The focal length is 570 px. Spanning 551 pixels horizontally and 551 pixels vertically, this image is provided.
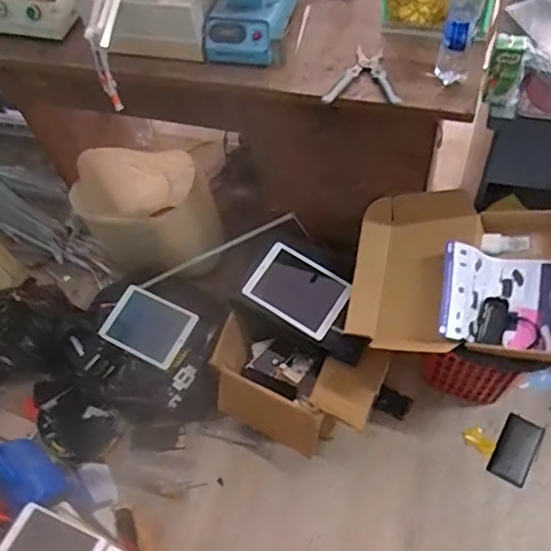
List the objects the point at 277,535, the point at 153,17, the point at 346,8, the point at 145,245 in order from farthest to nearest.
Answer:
the point at 145,245, the point at 277,535, the point at 346,8, the point at 153,17

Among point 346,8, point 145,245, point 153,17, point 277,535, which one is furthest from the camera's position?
point 145,245

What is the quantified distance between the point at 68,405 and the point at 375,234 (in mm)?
925

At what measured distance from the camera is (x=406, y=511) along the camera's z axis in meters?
1.354

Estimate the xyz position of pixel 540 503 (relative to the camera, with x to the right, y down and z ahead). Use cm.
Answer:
(63.7, 54.8, 133.6)

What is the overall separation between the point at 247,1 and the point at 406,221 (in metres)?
0.571

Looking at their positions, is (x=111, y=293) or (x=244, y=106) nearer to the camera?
(x=244, y=106)

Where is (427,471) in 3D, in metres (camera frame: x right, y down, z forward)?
(0.380, 0.492, 1.399)

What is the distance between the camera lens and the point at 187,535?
1404 mm

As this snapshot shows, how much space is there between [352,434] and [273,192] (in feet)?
2.197

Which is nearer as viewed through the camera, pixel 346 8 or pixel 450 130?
pixel 346 8

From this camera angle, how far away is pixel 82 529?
1.177 meters

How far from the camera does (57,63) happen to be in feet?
4.267

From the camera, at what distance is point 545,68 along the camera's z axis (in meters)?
0.984

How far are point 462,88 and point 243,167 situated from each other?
2.410ft

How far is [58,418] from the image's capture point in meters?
1.529

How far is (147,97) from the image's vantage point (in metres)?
1.151

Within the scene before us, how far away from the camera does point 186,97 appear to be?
46.91 inches

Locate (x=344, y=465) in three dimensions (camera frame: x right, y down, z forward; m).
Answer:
(0.177, 0.486, 1.431)

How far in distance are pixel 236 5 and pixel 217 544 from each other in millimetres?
1221

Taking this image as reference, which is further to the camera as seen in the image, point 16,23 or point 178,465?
point 178,465

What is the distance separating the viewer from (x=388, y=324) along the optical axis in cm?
127.1

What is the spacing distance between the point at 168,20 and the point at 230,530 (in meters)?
1.165
